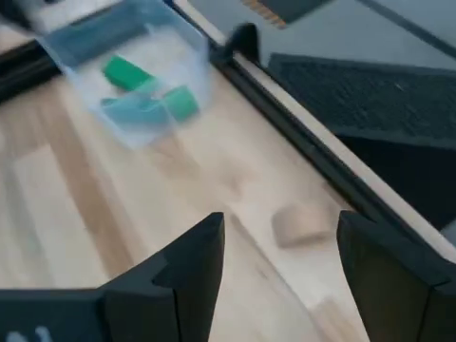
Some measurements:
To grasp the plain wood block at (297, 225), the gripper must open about 5.5 centimetres.
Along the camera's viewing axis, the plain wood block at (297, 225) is 29.2 centimetres out.
